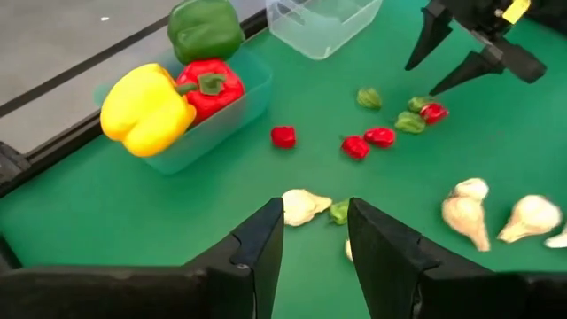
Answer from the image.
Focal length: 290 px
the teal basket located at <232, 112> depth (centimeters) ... 34.5
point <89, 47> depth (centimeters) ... 158.8
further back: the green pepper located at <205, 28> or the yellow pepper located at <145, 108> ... green pepper
